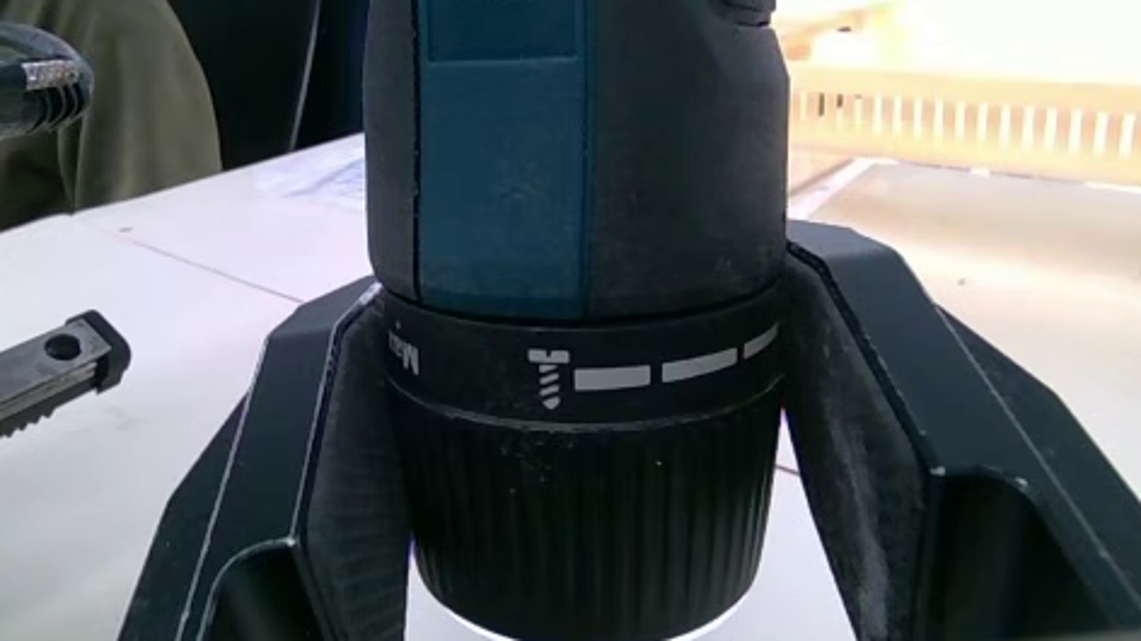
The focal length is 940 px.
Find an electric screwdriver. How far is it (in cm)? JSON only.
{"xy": [574, 85], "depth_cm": 7.0}
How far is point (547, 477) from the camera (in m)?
0.077
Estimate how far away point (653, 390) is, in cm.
7.5
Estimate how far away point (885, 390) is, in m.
0.065
